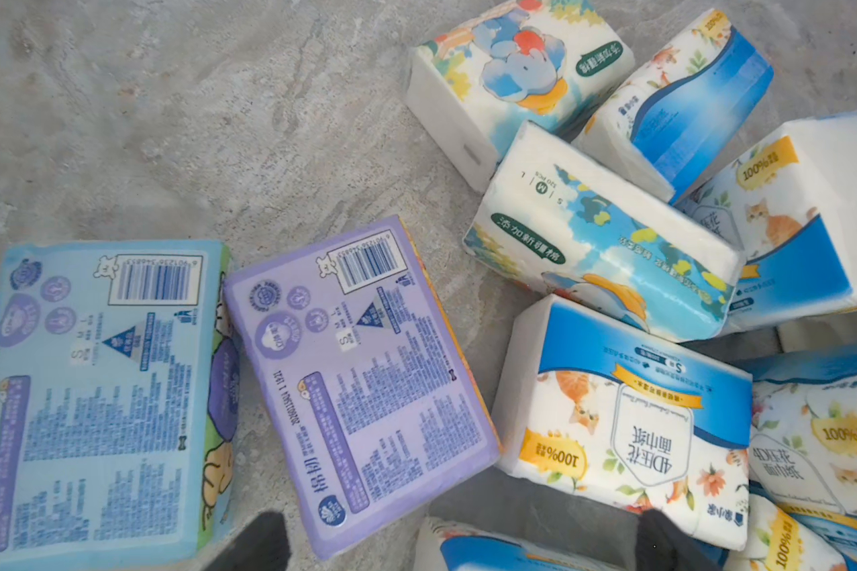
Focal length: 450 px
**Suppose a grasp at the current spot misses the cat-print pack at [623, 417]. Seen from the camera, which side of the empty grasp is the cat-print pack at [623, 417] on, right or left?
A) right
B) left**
A

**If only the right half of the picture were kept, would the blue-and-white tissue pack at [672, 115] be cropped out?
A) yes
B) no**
B

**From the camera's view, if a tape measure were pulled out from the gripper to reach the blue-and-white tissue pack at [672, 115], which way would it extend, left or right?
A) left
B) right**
B

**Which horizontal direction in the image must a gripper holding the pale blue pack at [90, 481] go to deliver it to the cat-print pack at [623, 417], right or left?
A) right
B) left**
A

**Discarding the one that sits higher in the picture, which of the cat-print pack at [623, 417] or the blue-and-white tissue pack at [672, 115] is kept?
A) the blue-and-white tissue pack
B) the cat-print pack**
B

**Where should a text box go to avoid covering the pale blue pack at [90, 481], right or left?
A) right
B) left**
A

